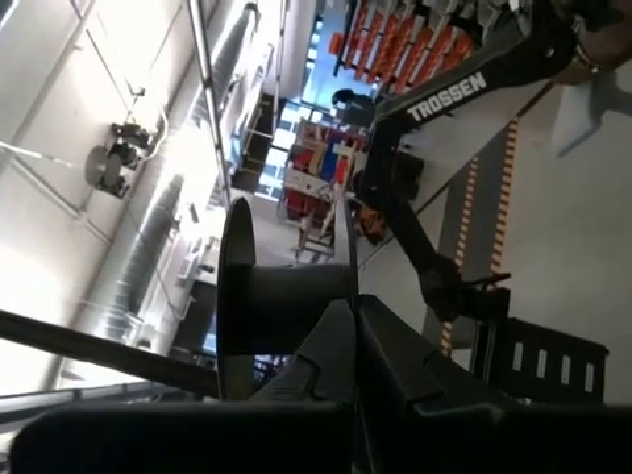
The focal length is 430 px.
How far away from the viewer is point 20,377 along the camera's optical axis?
2977mm

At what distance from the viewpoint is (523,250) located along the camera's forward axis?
216.2 centimetres

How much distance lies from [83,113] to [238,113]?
2.236 meters

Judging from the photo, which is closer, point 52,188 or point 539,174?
point 539,174

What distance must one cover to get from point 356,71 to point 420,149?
1.435m

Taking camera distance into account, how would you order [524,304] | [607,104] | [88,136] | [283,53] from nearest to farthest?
[607,104]
[524,304]
[88,136]
[283,53]

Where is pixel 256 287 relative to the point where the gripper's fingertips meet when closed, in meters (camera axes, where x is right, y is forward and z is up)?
(-0.027, 0.008, 0.006)

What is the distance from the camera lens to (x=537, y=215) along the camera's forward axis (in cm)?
212.1

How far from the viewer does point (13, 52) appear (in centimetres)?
242.4

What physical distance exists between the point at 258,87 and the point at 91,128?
2.365 meters

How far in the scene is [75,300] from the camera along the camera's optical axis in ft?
11.627

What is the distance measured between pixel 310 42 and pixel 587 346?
4.817m

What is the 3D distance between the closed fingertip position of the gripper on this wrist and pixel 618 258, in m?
1.776

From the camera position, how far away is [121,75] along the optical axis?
3.487 metres

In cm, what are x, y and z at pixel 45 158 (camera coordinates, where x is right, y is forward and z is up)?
(-180.4, 283.4, 52.2)

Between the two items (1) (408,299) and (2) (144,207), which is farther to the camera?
(2) (144,207)

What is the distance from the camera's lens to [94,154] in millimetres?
3357

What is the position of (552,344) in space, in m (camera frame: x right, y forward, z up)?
(0.402, 0.716, -0.182)

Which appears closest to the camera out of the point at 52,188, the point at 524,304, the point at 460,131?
the point at 524,304

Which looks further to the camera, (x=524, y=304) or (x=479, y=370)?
(x=524, y=304)

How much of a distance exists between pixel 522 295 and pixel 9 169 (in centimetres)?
298.6

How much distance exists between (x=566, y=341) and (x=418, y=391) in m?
0.793

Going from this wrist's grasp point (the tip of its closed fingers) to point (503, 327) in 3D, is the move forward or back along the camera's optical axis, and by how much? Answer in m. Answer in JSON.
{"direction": "forward", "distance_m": 0.612}

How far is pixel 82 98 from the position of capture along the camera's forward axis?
10.149ft

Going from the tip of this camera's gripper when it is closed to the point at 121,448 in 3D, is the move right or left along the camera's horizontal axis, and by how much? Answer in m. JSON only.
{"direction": "left", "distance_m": 0.027}

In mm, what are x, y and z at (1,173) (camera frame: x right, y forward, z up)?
(-1857, 2509, 378)

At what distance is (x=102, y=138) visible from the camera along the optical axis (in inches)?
135.12
